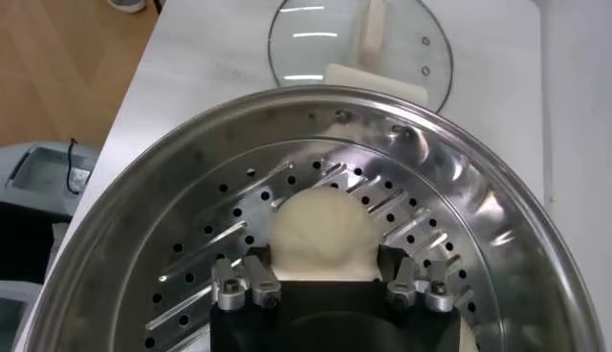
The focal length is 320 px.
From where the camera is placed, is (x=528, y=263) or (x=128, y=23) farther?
(x=128, y=23)

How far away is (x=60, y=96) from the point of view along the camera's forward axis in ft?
3.867

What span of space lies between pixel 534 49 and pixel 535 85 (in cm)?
7.4

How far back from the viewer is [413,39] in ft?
1.651

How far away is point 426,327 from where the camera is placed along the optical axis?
0.136m

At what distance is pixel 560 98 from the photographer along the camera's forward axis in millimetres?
488

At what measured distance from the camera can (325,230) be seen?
217mm

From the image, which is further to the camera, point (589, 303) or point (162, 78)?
point (162, 78)

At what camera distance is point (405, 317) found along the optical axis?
0.466ft

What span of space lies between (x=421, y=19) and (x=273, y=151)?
0.416 meters

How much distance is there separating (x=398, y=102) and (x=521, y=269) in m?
0.138

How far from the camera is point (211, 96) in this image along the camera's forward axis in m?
0.445

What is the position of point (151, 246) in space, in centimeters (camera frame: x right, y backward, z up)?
(-11.4, -22.7, -4.8)

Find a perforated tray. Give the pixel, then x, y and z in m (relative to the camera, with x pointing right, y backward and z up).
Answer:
(220, 239), at (-0.066, -0.235, -0.044)

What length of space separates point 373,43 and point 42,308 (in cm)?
41.3

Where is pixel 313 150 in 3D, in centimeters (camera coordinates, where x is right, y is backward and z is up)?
(0.3, -25.6, 2.3)

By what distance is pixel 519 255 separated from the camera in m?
0.208

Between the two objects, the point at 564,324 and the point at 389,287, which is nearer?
the point at 389,287
